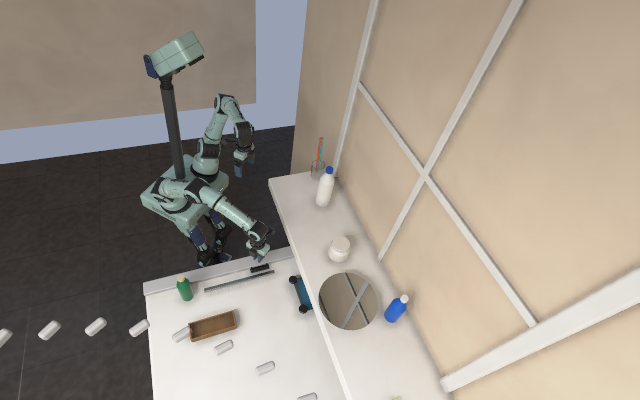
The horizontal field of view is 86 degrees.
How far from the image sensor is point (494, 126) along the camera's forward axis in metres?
0.855

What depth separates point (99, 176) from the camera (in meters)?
2.961

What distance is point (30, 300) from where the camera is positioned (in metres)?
2.262

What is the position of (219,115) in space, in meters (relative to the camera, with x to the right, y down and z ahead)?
(-0.483, -0.407, 1.667)

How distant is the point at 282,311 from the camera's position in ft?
5.009

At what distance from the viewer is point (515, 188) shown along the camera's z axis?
0.834 m

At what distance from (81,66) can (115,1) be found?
0.660m

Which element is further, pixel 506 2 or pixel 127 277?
pixel 127 277

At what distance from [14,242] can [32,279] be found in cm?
37.2

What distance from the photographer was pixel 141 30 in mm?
2920

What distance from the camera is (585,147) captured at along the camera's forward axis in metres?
0.669

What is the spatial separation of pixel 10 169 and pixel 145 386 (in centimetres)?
221.9

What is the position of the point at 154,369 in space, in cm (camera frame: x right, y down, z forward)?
(-63.1, 64.6, 132.0)

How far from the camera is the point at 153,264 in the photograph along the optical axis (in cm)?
253.1

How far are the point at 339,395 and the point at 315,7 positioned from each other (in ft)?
5.718

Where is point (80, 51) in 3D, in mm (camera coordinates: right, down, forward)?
(-1990, -1234, 2878)

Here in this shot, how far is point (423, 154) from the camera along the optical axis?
113.7cm

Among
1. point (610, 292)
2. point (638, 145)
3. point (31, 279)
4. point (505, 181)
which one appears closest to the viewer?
point (638, 145)

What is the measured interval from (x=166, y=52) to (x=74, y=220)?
209.6cm

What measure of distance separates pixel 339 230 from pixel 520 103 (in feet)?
3.301

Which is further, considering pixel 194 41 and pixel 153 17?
pixel 153 17

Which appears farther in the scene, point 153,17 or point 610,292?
point 153,17

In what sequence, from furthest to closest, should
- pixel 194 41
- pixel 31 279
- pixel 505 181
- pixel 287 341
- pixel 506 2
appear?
pixel 31 279 → pixel 287 341 → pixel 194 41 → pixel 505 181 → pixel 506 2
